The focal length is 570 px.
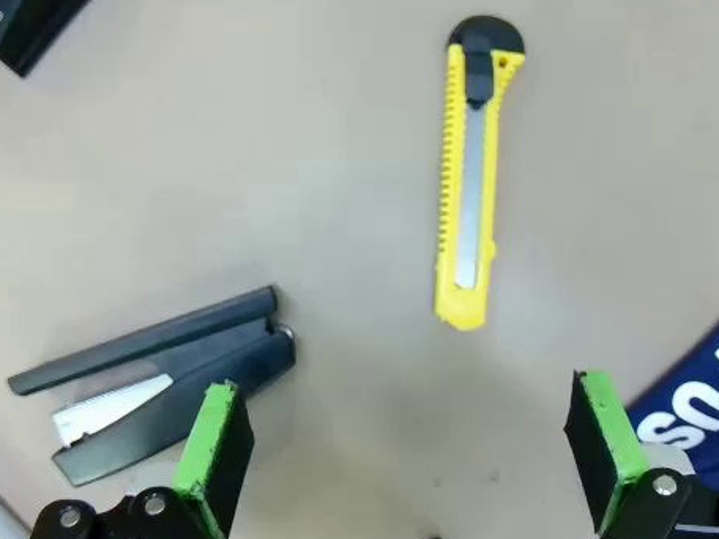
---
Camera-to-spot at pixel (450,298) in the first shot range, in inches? About 9.6 in.
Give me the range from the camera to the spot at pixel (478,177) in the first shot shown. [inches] About 9.7 in.
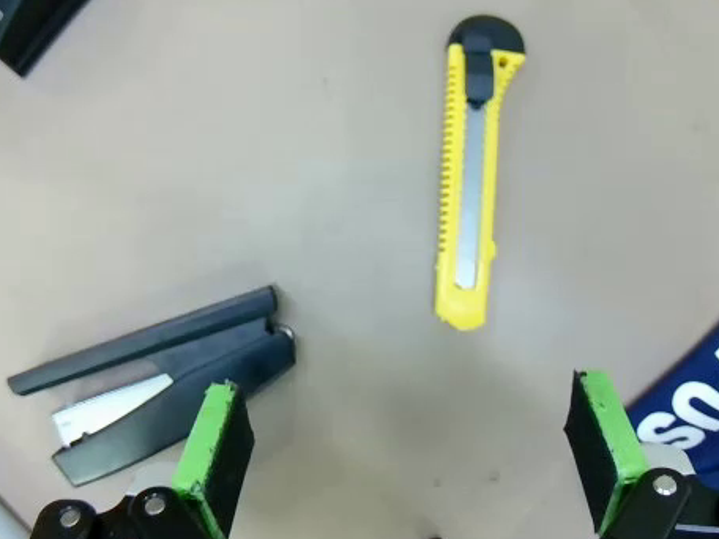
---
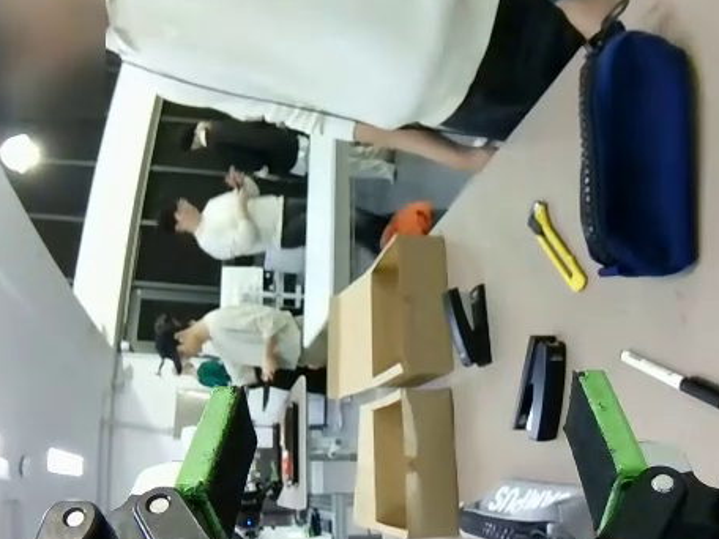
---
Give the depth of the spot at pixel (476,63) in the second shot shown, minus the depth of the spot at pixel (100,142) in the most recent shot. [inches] -200.5 in.
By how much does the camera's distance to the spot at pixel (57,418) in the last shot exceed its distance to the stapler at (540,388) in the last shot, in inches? About 134.6 in.
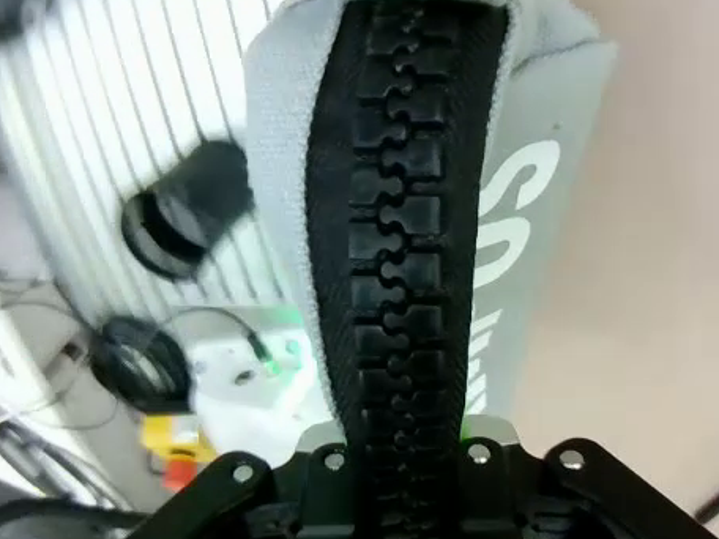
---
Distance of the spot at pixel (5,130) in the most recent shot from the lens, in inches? About 21.0 in.
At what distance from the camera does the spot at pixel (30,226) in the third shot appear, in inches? About 137.5 in.
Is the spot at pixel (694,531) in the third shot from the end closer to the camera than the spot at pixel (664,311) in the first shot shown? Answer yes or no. Yes.
